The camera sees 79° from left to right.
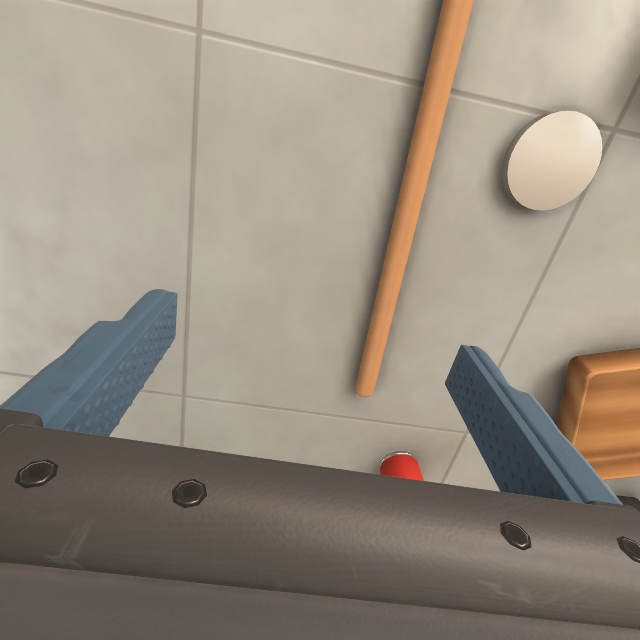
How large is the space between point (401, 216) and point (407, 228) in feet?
0.034

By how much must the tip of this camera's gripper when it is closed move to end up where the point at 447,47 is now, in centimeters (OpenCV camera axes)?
(8.1, -18.0, 9.0)

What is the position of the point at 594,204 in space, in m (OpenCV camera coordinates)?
(0.219, -0.092, 0.307)

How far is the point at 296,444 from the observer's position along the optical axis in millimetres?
417

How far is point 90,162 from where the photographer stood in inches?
11.06

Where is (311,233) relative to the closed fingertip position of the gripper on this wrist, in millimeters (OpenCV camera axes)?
(-7, -78, 158)

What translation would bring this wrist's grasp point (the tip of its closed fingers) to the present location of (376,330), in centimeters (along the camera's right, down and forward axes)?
(5.0, 0.1, 18.4)

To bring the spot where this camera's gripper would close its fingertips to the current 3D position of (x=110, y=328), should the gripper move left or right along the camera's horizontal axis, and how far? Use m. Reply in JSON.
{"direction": "left", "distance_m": 0.060}

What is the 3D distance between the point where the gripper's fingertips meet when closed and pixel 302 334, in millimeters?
202

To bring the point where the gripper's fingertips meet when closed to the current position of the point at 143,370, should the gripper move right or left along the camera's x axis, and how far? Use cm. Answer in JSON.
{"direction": "left", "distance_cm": 5.4}

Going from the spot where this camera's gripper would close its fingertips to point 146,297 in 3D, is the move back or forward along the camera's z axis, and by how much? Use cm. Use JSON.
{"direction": "back", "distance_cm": 2.0}

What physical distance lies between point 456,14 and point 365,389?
28.7 cm

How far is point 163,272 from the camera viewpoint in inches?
12.66

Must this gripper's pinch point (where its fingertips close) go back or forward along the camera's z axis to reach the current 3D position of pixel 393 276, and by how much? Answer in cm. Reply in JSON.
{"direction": "forward", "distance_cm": 16.1}

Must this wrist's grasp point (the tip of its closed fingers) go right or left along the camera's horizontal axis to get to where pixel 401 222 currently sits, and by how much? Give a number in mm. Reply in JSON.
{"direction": "right", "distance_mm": 62}

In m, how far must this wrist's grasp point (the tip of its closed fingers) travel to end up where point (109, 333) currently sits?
0.074

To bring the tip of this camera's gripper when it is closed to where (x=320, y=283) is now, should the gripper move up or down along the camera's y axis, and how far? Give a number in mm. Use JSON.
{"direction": "up", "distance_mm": 40}

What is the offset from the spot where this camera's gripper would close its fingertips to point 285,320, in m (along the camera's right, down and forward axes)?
(-0.031, -0.008, 0.194)

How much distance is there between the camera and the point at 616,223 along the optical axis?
0.315 meters
